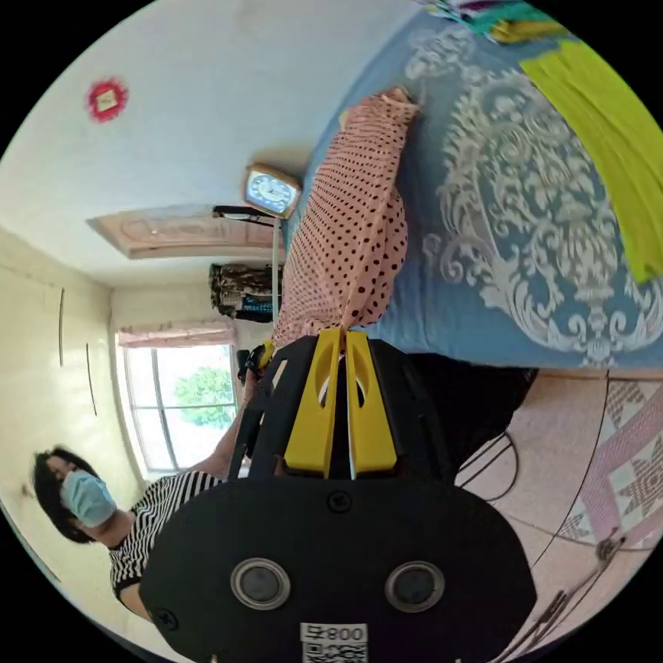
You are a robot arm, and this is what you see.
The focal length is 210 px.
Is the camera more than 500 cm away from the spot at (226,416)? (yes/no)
No.
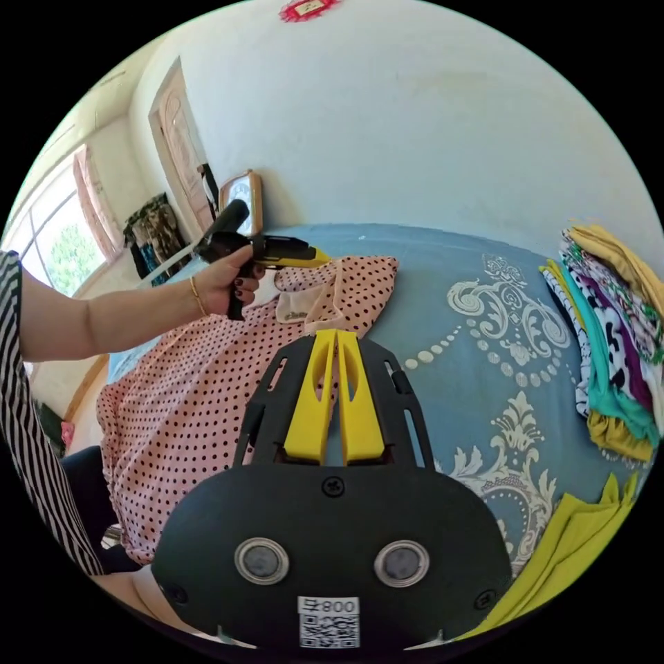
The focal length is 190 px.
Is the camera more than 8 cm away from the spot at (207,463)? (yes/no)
Yes.
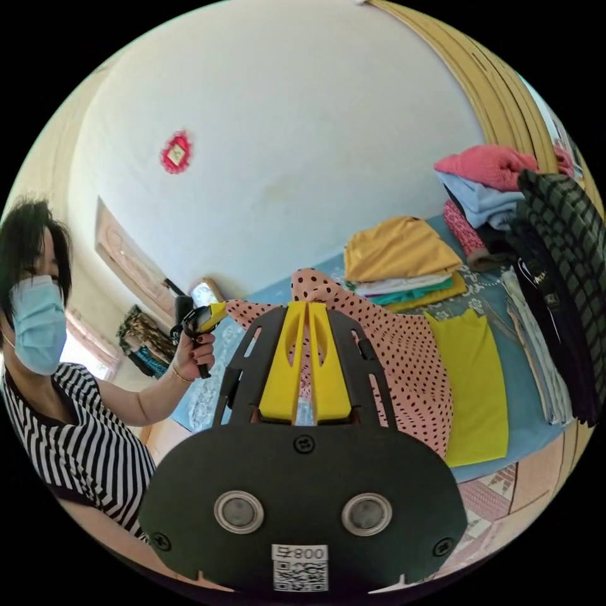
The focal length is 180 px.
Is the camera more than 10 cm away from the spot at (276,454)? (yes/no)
No.
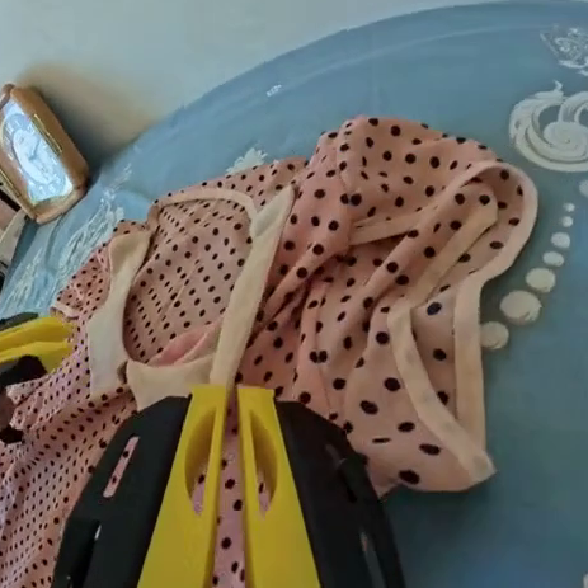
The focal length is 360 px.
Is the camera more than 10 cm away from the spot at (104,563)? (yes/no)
No.
